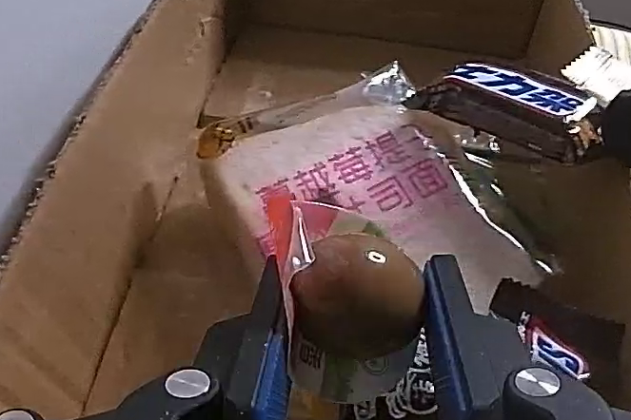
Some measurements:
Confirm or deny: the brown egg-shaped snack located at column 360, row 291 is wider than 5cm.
no

